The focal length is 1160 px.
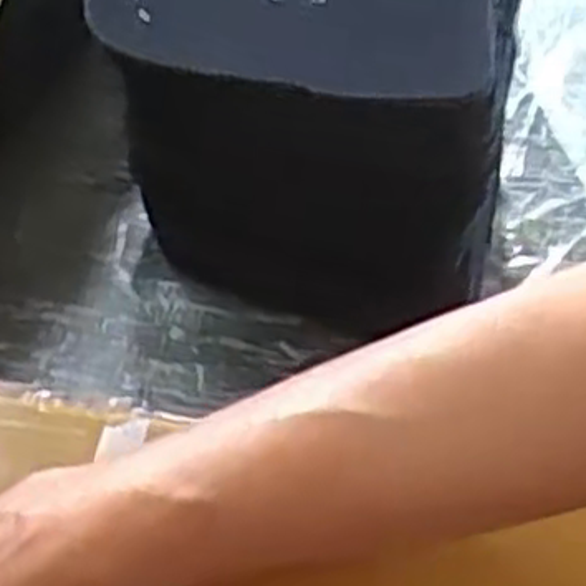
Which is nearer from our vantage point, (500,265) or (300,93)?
(300,93)

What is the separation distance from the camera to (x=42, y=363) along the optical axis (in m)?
0.478

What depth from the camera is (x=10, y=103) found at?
505 millimetres

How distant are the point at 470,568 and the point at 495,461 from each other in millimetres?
60

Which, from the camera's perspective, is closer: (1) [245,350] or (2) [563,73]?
(1) [245,350]

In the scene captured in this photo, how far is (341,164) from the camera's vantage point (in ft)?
1.370

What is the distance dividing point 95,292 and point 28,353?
1.55 inches

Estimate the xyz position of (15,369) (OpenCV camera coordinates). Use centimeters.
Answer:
(-11.2, 3.1, 47.6)

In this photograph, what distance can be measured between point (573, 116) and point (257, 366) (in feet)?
0.653

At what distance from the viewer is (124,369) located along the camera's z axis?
476 millimetres

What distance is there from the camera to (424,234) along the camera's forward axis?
1.460 feet

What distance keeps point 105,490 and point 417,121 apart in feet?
0.518

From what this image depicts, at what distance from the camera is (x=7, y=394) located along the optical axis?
41.5 centimetres

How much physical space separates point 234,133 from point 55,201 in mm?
140

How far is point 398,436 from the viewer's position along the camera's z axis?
1.091ft

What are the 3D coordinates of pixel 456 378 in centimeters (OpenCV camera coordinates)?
(4.6, 2.4, 33.0)

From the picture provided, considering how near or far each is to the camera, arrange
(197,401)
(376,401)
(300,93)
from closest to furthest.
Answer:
(376,401) < (300,93) < (197,401)

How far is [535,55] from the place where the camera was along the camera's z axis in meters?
0.574

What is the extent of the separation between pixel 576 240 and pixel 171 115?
0.193m

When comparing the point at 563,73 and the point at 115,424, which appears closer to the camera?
the point at 115,424

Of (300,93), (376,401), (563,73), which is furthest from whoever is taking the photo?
(563,73)

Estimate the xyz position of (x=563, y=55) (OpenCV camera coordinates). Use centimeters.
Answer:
(13.4, -11.8, 57.1)

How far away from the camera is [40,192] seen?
52.3 centimetres
